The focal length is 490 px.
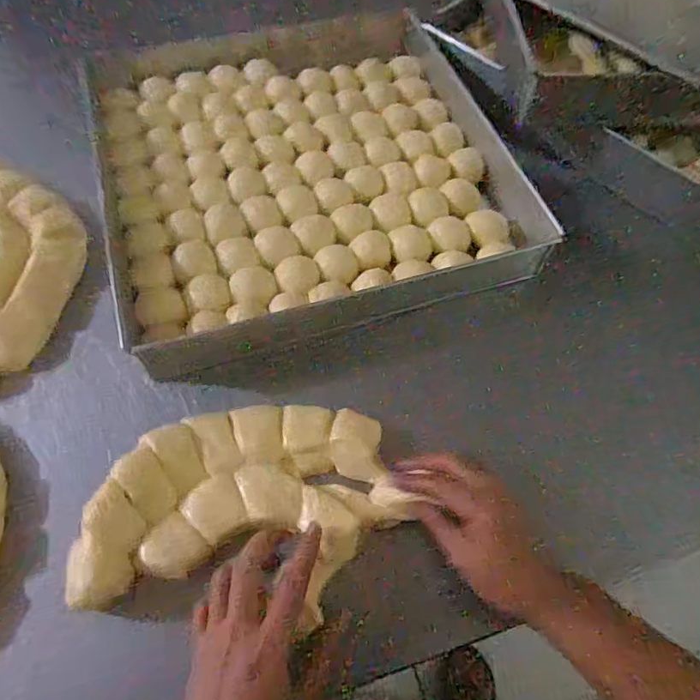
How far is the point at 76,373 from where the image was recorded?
455mm

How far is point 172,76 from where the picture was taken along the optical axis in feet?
2.027

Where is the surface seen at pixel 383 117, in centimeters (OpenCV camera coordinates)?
(4.1, -28.4, 60.0)

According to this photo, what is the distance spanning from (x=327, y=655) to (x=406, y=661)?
0.053m

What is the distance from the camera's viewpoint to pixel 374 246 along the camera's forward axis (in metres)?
0.503

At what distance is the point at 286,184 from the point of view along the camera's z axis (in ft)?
1.800

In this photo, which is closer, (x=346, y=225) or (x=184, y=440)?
(x=184, y=440)

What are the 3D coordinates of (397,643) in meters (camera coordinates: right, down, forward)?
(0.033, 0.201, 0.332)

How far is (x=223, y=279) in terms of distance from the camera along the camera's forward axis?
1.574 ft

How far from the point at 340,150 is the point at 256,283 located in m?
0.207

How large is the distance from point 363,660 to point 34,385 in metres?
0.360

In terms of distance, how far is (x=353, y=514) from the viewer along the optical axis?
0.380 metres

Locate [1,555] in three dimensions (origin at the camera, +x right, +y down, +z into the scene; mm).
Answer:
(-265, 156, 379)

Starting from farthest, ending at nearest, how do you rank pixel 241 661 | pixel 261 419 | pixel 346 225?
pixel 346 225 > pixel 261 419 > pixel 241 661

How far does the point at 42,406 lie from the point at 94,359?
2.29 inches

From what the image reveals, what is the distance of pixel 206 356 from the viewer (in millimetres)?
445

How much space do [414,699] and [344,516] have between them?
12.5 cm

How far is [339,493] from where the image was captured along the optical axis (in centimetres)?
39.1

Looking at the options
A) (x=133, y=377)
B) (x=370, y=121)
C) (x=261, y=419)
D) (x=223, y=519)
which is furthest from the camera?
(x=370, y=121)

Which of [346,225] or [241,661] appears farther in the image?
[346,225]

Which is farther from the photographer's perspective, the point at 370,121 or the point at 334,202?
the point at 370,121

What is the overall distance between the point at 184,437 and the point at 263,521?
0.093 meters

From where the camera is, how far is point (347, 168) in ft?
1.830
